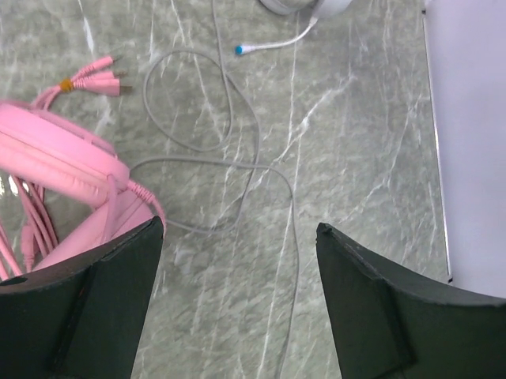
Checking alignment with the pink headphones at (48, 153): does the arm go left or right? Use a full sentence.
To reach the pink headphones at (48, 153), the hand has to go left.
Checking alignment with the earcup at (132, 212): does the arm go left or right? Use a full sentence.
To reach the earcup at (132, 212), the hand has to go left.
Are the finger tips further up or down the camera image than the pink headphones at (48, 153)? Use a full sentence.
In the camera image, the finger tips appear further down.
